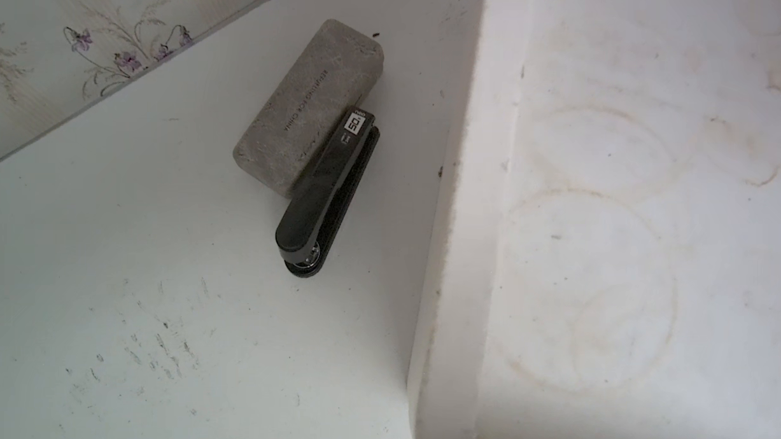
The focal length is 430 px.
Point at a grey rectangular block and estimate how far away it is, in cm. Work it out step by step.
Pixel: (331, 77)
Edges: (257, 178), (362, 34)
Span in the image = √((362 − 257)² + (178 − 34)²) = 178 px
Real span ≈ 16.1 cm
Distance = focal length × real span ÷ span in the image = 430 × 16.1 ÷ 178 = 38.9 cm
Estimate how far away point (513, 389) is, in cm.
13.9
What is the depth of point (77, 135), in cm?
42.9
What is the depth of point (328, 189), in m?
0.355
